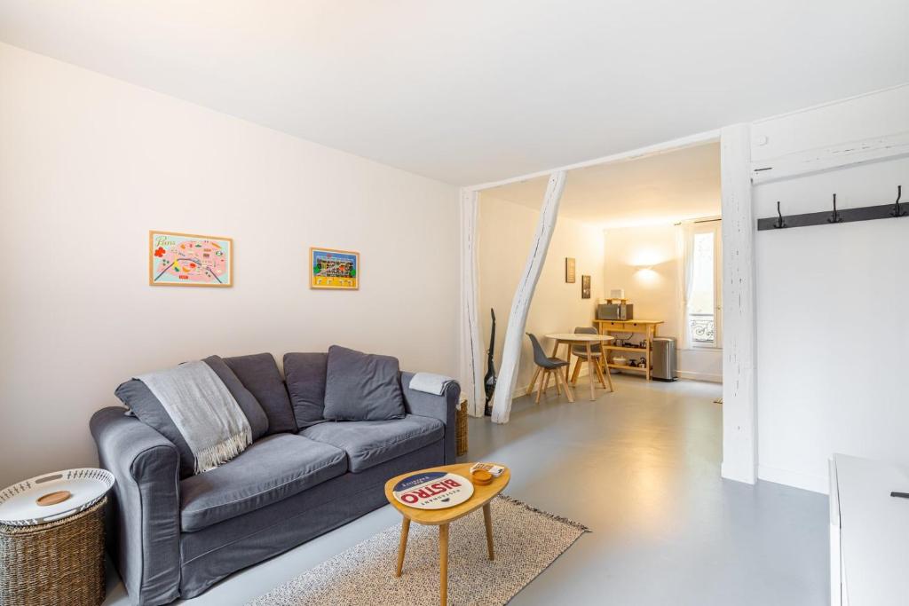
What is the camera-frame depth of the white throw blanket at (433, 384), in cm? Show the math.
Edges: (408, 387), (453, 379)
Physical size parallel to the image plane: about 31.6 cm
Size in the image = sqrt((453 - 408)^2 + (387 - 379)^2) = 46 px
Focal length: about 430 px
Depth = focal length * physical size / size in the image = 430 * 31.6 / 46 = 295.4 cm
